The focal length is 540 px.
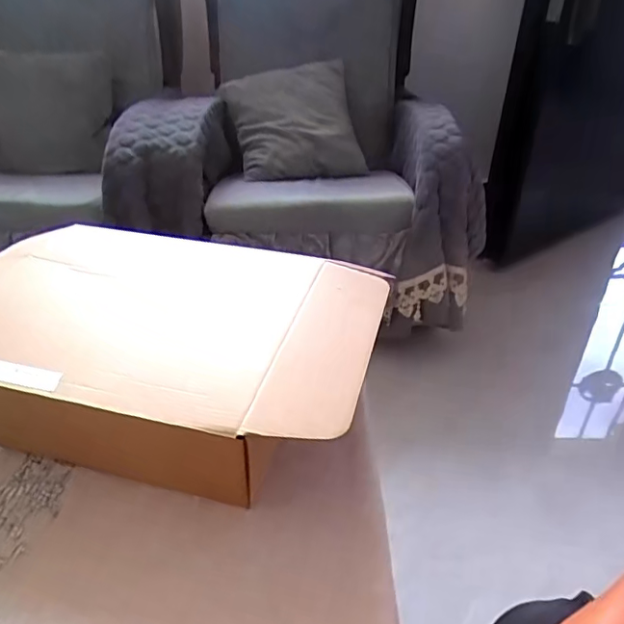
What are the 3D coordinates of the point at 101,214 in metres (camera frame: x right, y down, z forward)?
(-0.493, -0.229, 1.266)

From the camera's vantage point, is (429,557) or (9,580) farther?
(429,557)

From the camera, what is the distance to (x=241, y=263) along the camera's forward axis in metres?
0.67

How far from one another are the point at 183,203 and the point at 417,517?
0.84m

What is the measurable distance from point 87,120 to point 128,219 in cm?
45.0

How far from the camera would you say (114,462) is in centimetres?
44.3

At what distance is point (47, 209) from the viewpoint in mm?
1269

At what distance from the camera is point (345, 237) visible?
50.93 inches

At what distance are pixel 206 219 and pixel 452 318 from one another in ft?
2.21

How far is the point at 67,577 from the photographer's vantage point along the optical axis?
379 millimetres

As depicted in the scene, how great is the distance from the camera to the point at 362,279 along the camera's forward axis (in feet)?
1.82

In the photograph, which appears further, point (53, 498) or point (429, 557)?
point (429, 557)

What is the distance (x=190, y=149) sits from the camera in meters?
1.22

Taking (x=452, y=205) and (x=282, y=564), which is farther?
(x=452, y=205)

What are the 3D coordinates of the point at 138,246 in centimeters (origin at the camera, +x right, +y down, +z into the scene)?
(-21.6, -8.2, 67.1)

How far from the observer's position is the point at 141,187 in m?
1.19

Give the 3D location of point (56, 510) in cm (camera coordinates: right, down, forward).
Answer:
(-20.1, 15.6, 42.4)

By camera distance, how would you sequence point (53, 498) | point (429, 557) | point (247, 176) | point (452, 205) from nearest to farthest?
point (53, 498)
point (429, 557)
point (452, 205)
point (247, 176)

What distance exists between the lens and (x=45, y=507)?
1.395 ft

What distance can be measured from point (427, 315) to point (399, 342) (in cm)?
10.2

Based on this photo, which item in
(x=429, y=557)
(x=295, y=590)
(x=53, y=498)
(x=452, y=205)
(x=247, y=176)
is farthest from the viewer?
(x=247, y=176)

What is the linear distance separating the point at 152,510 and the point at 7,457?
0.487 ft

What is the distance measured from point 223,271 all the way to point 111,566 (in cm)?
37.6
